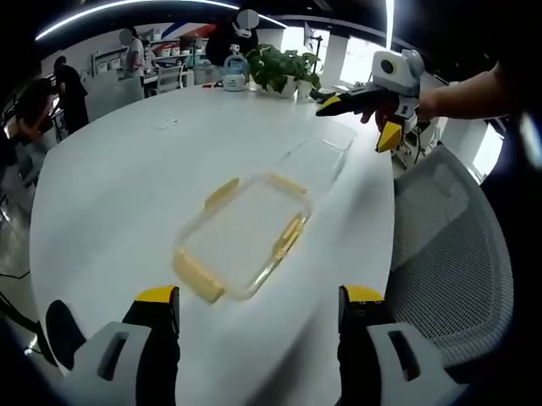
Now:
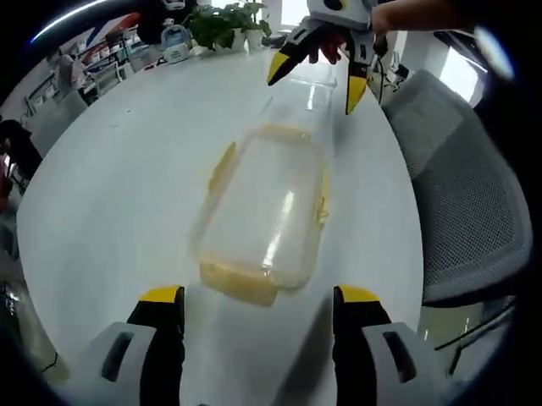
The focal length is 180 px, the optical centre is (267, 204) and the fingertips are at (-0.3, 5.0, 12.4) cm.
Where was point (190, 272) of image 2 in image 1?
[166, 255]
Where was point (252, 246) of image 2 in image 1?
[220, 257]
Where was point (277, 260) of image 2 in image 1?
[232, 273]
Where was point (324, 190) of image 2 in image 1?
[286, 234]
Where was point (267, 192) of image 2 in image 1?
[247, 225]
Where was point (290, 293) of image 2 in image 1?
[232, 301]
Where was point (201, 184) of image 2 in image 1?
[201, 200]
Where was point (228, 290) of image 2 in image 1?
[187, 278]
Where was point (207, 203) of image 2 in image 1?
[200, 216]
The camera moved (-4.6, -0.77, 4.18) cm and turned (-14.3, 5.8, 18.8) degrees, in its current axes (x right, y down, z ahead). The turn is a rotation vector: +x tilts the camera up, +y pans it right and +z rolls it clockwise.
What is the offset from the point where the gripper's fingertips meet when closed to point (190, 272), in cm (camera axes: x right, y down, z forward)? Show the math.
Match in image 1: (166, 255)
Lens distortion: too large to triangulate
Estimated depth ≈ 13.8 cm
Right of the camera ≈ -6.7 cm
Down from the camera ≈ 5.9 cm
From the fingertips = (right, down, depth) - fingertips = (-6.7, 5.9, 13.8) - (-0.3, 5.0, 12.4) = (-6.4, 0.9, 1.4) cm
Is that point where the fingertips would close? no
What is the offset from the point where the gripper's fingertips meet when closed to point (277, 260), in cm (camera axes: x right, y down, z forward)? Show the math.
Match in image 1: (232, 273)
Lens distortion: small
Corrected for the turn = (232, 273) rotated by (14.3, -5.8, -18.8) degrees = (232, 236)
Disparity in x = 232 - 277 = -45 px
Pixels from centre = 232 - 267 = -35 px
Depth = (focal length * move right - pixels from centre * move ahead) / disparity = (180 * (-4.6) - (-35) * 4.18) / (-45) = (-828 - (-146.3)) / (-45) = -681.7 / (-45) = 15.1 cm
Right of the camera ≈ 0.9 cm
Down from the camera ≈ 4.9 cm
From the fingertips = (right, down, depth) - fingertips = (0.9, 4.9, 15.1) - (-0.3, 5.0, 12.4) = (1.2, -0.1, 2.7) cm
Is that point where the fingertips would close? no
